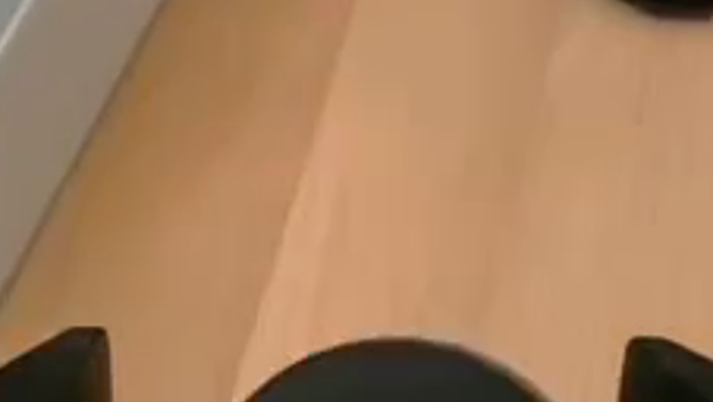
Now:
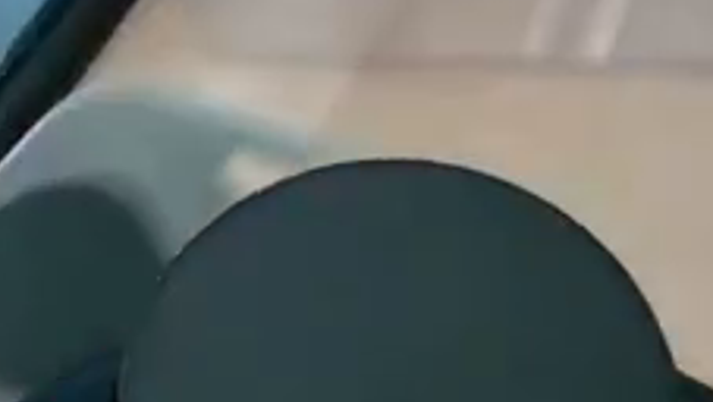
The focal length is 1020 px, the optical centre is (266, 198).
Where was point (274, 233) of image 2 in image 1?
moved
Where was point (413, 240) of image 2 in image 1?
moved
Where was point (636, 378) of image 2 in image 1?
on the gripper
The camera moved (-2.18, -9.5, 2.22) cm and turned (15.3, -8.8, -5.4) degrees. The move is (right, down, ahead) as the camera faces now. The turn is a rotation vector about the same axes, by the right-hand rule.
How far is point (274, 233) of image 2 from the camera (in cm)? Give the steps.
In image 1: it moved, so can't triangulate
Depth: about 9.3 cm
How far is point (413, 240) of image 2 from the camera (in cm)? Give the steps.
In image 1: it moved, so can't triangulate
Depth: about 9.1 cm
